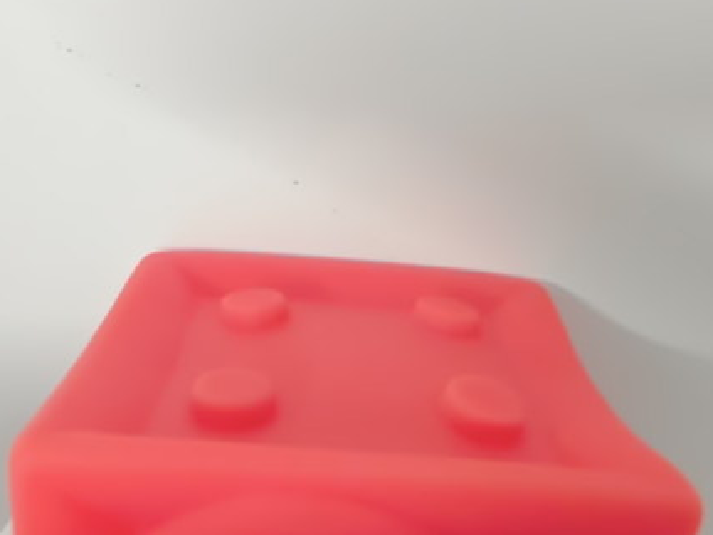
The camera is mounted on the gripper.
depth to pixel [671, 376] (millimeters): 120
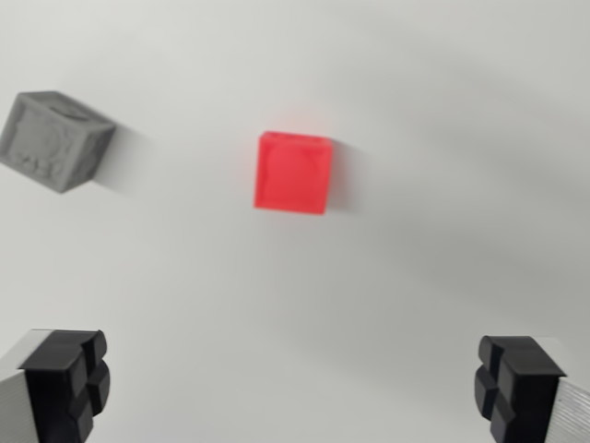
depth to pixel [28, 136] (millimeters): 338
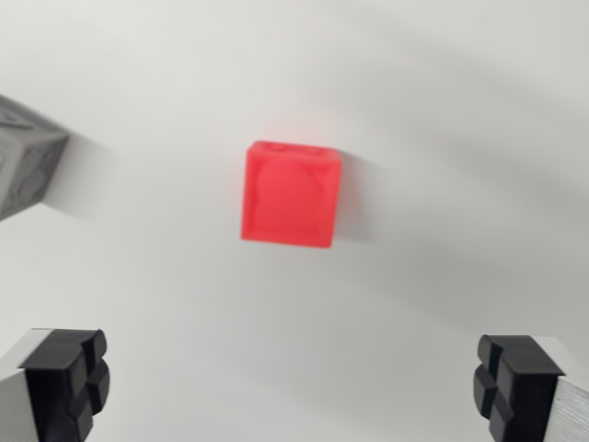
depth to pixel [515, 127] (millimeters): 306
